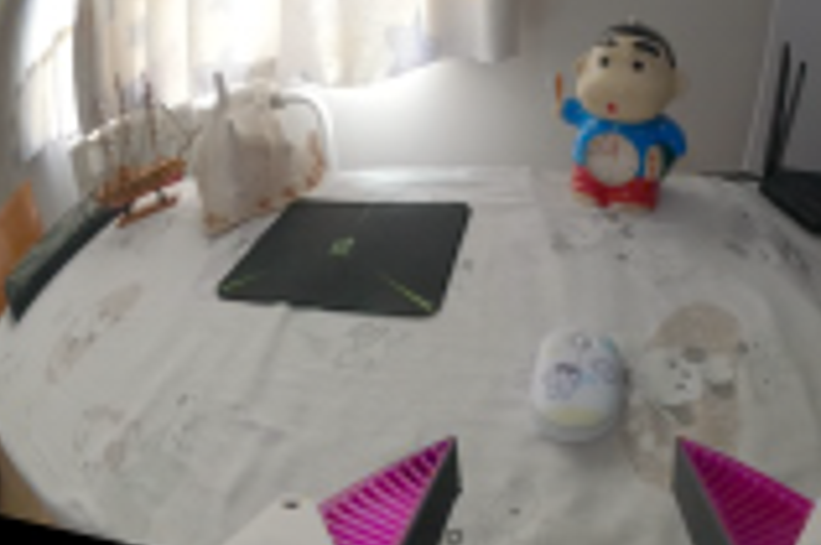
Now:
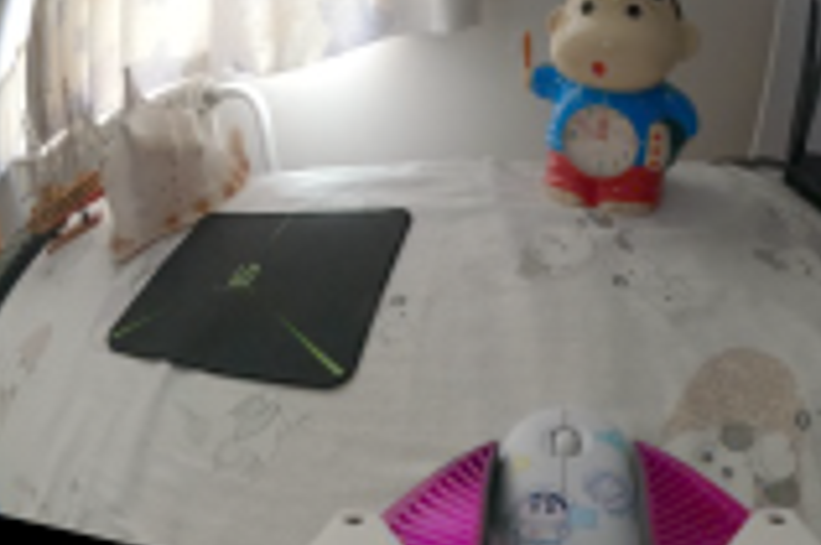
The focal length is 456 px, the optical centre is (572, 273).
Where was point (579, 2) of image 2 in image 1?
[598, 57]
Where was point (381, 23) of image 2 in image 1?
[433, 48]
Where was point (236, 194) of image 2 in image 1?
[316, 185]
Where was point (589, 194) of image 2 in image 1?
[603, 197]
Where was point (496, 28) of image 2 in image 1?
[531, 59]
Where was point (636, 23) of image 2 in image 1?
[639, 75]
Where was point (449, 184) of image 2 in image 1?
[497, 186]
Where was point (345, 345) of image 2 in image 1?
[432, 290]
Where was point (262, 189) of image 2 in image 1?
[340, 183]
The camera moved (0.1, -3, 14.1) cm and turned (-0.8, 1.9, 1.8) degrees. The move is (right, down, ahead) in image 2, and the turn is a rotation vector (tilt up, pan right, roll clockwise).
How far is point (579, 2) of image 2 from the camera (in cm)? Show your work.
In image 1: (598, 57)
Lens distortion: too large to triangulate
Depth by eye ≈ 31.4 cm
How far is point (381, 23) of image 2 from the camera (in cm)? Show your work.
In image 1: (433, 48)
Lens distortion: too large to triangulate
Depth by eye ≈ 55.2 cm
